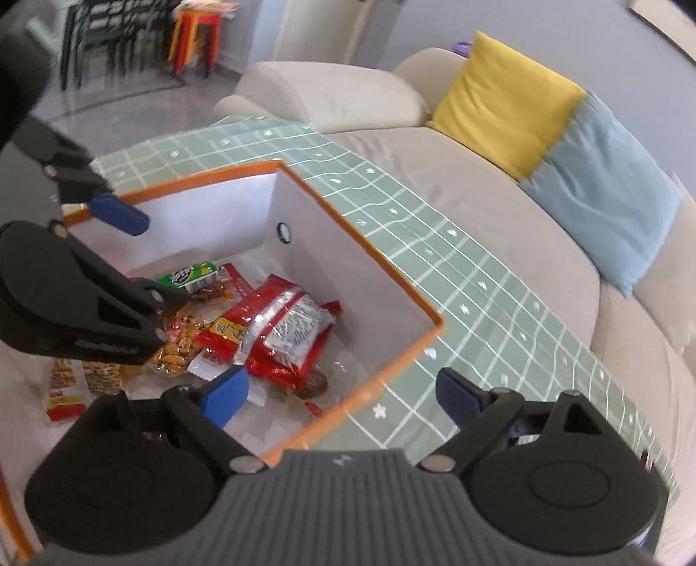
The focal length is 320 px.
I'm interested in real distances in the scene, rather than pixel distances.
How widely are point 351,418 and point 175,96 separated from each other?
6.962 feet

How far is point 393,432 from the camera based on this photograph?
0.906 ft

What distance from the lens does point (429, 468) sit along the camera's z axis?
55 millimetres

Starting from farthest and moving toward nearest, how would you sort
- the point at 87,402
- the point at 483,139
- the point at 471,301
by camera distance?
the point at 483,139 → the point at 471,301 → the point at 87,402

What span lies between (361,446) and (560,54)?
1340mm

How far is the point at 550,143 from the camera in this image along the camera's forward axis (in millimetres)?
729

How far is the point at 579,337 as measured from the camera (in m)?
0.471

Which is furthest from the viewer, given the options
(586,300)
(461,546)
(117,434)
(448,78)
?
(448,78)

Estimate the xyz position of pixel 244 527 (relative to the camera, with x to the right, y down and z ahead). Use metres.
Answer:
(-0.015, 0.036, 0.039)

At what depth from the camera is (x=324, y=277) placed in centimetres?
30.3

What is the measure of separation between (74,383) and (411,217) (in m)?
0.502

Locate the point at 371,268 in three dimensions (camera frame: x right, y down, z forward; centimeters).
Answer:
(2.2, -1.9, 25.1)

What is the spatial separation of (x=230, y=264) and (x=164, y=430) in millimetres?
277

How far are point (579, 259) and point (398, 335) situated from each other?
0.672 metres

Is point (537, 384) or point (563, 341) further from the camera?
point (563, 341)

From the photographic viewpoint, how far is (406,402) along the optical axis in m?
0.300

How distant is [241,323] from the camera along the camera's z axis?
244mm

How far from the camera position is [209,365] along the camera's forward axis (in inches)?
8.89

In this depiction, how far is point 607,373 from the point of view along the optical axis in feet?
1.413

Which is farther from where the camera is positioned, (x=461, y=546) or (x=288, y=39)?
(x=288, y=39)

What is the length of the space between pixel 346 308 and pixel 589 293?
61.5 cm

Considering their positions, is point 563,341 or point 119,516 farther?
point 563,341

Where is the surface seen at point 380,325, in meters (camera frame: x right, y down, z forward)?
(0.031, 0.026, 0.264)
